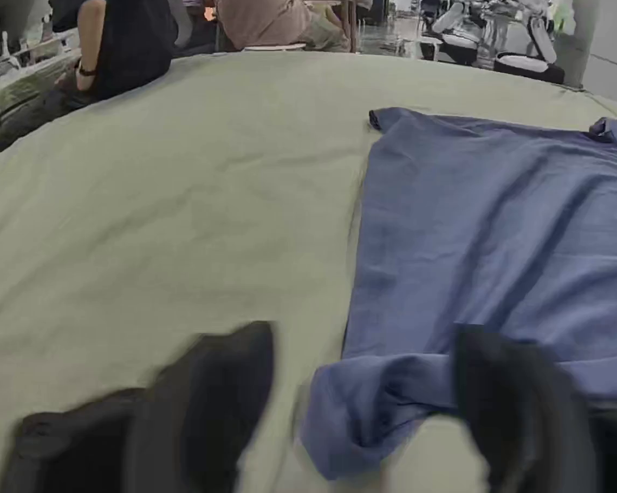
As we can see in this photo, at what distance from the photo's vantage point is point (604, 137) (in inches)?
13.78

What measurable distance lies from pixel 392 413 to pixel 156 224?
0.806ft

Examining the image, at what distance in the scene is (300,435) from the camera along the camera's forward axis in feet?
0.47

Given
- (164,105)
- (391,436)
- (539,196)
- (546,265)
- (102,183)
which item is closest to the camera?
(391,436)

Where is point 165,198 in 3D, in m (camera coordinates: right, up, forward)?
(-0.150, 0.045, 0.300)

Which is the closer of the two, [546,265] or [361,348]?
[361,348]

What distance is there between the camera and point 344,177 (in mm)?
308

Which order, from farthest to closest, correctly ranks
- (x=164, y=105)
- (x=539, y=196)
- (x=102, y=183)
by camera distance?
(x=164, y=105), (x=102, y=183), (x=539, y=196)

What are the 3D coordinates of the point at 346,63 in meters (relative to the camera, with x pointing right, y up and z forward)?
(0.093, 0.515, 0.759)

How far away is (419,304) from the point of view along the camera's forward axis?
0.621ft

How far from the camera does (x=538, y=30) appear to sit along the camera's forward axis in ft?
5.83

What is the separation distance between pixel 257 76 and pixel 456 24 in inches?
142.48

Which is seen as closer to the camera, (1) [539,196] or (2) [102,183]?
(1) [539,196]

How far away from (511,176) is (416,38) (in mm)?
1820

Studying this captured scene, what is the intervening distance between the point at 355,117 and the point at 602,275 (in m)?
0.38

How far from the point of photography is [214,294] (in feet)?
0.70

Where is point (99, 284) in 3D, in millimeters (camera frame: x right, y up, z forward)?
(-170, -37, 219)

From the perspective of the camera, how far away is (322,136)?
1.258 feet

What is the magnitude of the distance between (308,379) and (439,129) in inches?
13.93

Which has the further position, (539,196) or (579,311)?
(539,196)

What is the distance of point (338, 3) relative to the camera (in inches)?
62.97

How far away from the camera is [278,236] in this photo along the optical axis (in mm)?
251

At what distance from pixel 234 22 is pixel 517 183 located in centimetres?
137.9
